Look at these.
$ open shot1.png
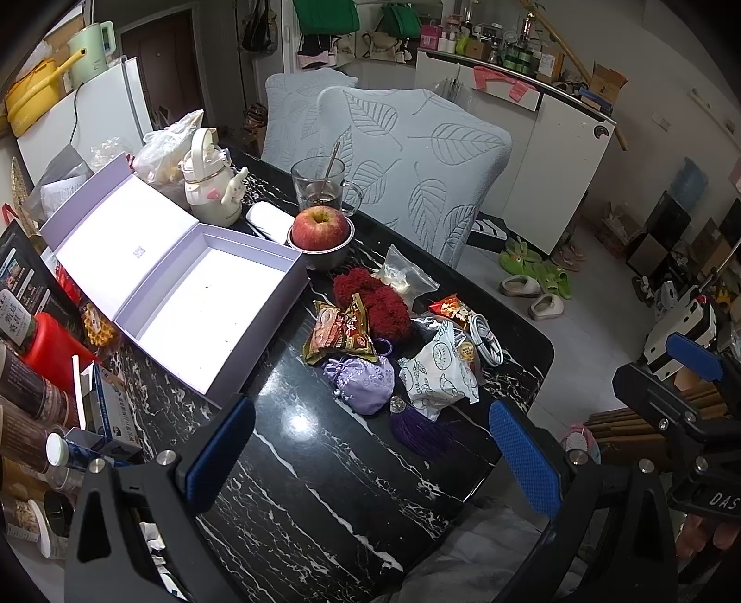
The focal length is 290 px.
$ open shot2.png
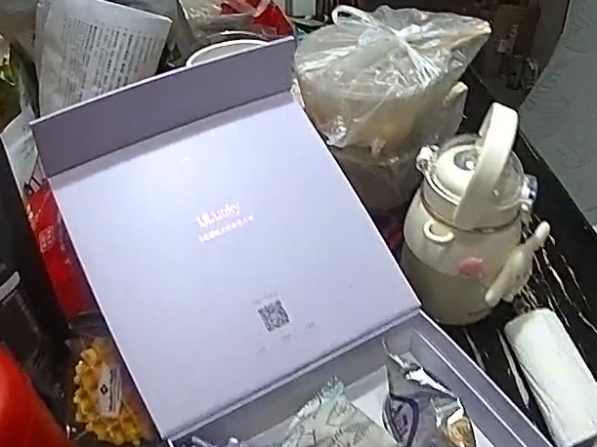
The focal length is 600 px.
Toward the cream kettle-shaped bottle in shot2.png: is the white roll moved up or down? up
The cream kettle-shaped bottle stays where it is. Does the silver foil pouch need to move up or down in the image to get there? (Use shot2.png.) up
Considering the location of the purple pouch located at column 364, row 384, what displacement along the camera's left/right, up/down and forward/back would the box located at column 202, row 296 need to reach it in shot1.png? 0.248 m right, 0.098 m down, 0.094 m back
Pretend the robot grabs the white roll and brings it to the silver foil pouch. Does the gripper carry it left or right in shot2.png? left
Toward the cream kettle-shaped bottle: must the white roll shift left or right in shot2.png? left
